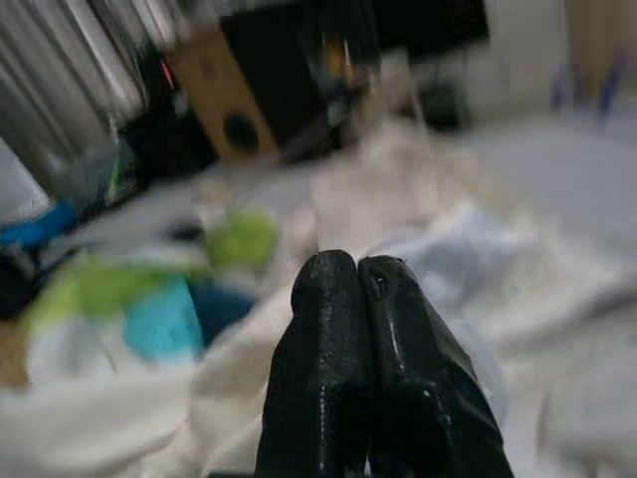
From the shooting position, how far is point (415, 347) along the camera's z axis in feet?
0.210

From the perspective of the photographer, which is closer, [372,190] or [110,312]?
[110,312]

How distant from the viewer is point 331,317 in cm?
6.9

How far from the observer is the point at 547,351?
0.246 metres

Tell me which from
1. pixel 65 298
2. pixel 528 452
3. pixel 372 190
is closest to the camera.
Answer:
pixel 528 452

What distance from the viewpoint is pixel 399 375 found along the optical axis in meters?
0.060

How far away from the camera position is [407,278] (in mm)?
81

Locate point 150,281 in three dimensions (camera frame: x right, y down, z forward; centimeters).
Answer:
(-13.0, 2.9, 30.6)

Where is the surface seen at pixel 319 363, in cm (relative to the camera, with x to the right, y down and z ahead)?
(-0.1, 1.8, 6.1)

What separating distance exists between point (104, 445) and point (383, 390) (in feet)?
0.631

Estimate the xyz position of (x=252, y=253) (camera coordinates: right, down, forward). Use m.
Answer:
(-0.072, 0.011, 0.411)

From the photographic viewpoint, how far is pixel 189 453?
183mm

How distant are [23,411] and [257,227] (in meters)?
0.241

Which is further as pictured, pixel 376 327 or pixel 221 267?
pixel 221 267

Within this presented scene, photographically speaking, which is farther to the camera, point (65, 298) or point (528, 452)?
point (65, 298)

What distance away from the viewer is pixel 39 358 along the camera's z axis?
226 mm

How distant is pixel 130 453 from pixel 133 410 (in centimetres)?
1.9

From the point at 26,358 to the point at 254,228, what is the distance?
0.720 ft

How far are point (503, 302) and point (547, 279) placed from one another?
0.034 meters

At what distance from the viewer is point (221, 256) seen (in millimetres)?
401

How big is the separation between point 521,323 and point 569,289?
0.039 meters

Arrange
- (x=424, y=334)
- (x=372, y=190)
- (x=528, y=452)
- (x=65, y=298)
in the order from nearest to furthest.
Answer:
(x=424, y=334) → (x=528, y=452) → (x=65, y=298) → (x=372, y=190)

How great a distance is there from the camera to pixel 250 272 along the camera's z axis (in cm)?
40.4
